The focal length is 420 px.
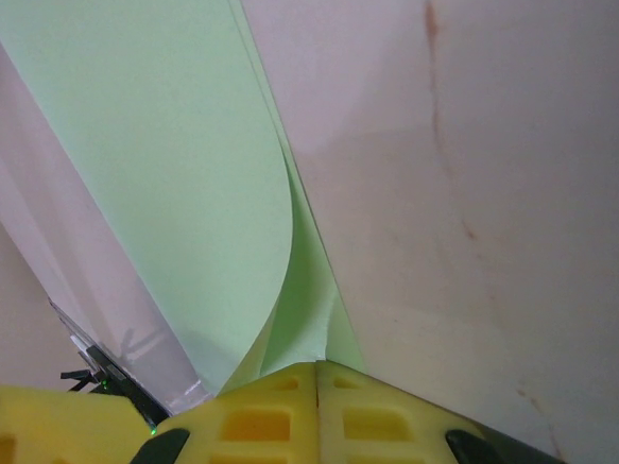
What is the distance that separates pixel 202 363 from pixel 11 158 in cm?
19.7

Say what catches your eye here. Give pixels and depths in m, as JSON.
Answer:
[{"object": "pinkish table", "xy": [504, 139], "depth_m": 0.041}]

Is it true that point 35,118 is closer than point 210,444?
No

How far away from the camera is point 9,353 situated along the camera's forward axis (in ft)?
2.002

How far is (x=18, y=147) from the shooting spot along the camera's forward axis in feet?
0.735

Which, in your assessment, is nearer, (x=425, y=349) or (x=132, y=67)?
(x=425, y=349)

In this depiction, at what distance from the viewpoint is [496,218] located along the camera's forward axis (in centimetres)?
4.6

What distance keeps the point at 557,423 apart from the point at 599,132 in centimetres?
3.9

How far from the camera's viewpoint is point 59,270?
0.361 meters

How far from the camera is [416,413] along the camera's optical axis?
6.8cm

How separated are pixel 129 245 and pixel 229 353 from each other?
0.063 meters

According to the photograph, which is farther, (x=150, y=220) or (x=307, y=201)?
(x=150, y=220)

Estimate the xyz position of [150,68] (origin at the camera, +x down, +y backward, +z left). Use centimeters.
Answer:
(-3.3, -8.5, 3.3)

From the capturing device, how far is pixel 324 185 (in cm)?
6.3

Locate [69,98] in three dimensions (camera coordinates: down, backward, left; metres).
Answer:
(-0.042, -0.129, 0.075)

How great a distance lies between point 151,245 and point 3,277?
59.8 centimetres

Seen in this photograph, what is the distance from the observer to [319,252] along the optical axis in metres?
0.072

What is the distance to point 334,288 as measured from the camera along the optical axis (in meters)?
0.074
